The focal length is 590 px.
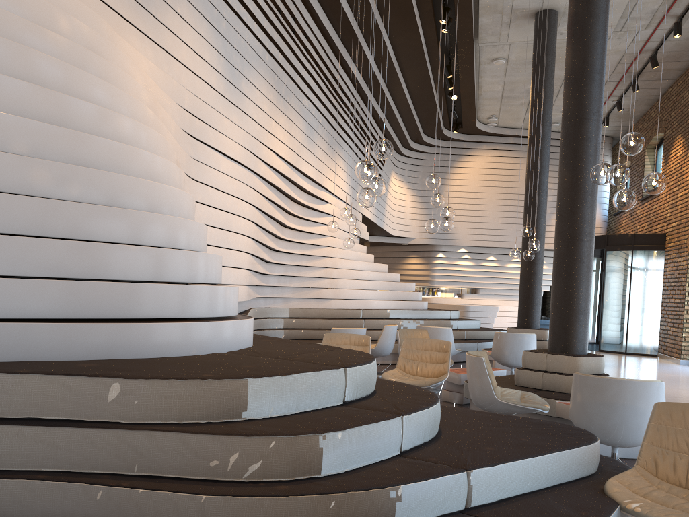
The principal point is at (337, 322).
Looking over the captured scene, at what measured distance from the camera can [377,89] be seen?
12269 millimetres

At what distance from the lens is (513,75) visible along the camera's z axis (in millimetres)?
13174

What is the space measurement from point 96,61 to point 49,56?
472mm

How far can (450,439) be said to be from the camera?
2.89 meters

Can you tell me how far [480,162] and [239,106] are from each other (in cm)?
1314

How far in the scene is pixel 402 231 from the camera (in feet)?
58.0

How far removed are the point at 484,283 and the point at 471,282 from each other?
0.58 metres

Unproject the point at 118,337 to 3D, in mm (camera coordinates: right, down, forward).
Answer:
(-966, 66, 2620)

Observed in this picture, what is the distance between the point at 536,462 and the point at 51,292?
7.47 ft

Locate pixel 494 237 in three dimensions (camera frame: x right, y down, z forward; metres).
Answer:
(4.76, -2.56, 17.95)

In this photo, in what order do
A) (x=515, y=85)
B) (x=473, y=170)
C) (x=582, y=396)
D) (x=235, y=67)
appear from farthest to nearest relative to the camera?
(x=473, y=170) → (x=515, y=85) → (x=235, y=67) → (x=582, y=396)

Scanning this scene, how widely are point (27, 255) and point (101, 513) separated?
1186 mm

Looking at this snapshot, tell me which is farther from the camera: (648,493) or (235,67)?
(235,67)

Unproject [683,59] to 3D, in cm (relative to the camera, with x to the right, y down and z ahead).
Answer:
(698, -531, 1197)

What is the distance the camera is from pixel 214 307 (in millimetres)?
3189

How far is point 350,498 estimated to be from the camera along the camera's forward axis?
211cm

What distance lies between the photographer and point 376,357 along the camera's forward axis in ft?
28.8

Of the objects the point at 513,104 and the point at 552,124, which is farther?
the point at 552,124

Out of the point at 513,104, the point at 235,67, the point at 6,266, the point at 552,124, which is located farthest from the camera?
the point at 552,124

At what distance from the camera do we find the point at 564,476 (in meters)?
2.81

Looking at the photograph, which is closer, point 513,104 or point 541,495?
point 541,495

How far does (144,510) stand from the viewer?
205 centimetres

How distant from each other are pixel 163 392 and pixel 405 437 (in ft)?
3.43
